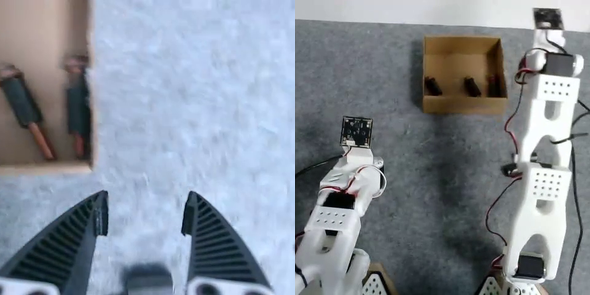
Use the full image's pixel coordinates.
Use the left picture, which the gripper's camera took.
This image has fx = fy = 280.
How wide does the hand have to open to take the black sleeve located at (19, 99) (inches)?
0.7in
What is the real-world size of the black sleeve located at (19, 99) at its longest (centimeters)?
3.5cm
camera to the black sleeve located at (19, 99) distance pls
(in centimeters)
20.1cm
